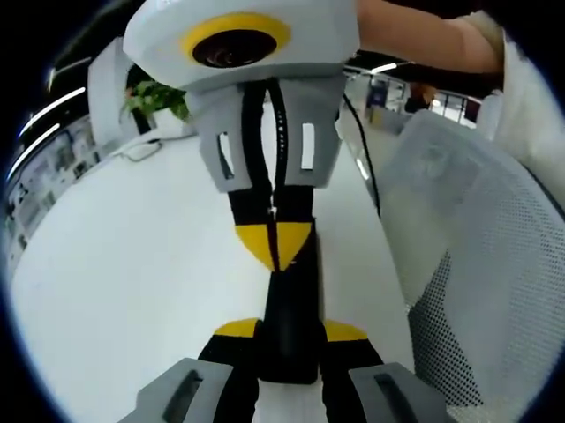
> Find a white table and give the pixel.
132,265
